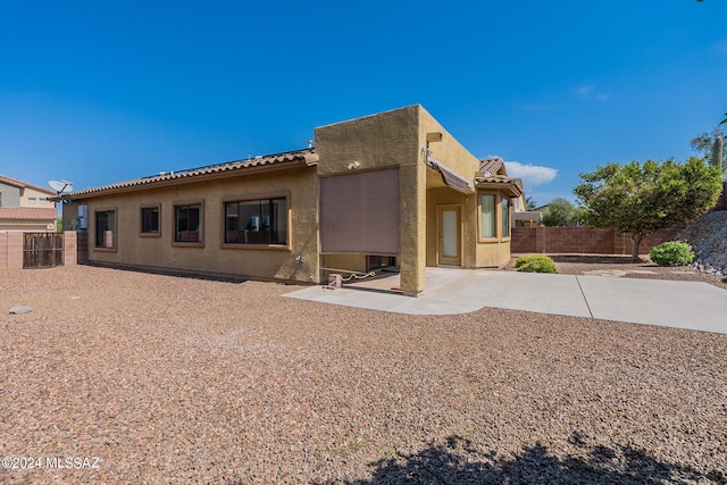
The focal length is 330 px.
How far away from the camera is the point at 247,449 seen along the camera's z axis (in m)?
3.10

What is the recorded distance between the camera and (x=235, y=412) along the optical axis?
3.71 metres

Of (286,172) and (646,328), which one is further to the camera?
(286,172)

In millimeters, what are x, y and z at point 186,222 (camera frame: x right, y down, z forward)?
(-8253, -955, 15562)

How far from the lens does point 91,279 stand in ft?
45.5

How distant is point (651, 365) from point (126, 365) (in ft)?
25.6

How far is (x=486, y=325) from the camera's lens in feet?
22.9

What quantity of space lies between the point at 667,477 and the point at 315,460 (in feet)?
9.60

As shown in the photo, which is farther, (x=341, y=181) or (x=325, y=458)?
(x=341, y=181)

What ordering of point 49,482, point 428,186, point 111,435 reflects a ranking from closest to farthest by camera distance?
1. point 49,482
2. point 111,435
3. point 428,186

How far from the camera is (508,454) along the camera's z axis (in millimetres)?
3035

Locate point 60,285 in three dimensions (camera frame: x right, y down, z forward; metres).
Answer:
(-11.28, 1.61, 12.41)

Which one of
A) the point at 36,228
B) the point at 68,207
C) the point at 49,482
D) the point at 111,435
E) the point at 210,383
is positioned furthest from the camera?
the point at 36,228

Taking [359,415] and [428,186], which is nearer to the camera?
[359,415]

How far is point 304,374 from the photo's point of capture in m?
4.68

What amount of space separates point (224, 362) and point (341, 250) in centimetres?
661

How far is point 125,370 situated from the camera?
482 cm

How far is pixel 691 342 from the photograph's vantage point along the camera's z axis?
580 cm

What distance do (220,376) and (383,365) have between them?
231cm

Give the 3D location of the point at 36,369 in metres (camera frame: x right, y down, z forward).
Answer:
(-4.71, 1.83, 4.80)

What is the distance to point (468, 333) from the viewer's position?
6.48 m

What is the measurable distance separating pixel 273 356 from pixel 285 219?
306 inches

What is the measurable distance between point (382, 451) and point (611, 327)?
19.7ft
